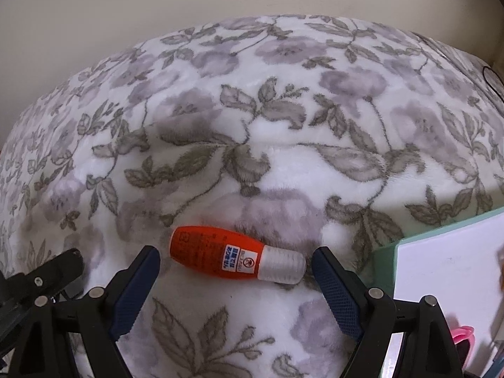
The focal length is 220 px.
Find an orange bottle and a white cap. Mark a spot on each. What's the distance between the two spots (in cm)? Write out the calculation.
Orange bottle: at (217, 251), depth ≈ 11.0 cm
White cap: at (280, 266), depth ≈ 10.4 cm
Gap across the image ≈ 3.3 cm
Depth gap = 11.0 − 10.4 = 0.6 cm
Straight-line distance = √(gap across the image² + depth gap²) = √(3.3² + 0.6²) = 3.4 cm
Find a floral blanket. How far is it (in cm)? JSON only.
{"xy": [295, 132], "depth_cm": 14.8}
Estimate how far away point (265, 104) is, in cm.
16.4
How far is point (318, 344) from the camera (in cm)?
9.4
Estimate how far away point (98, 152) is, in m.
0.191
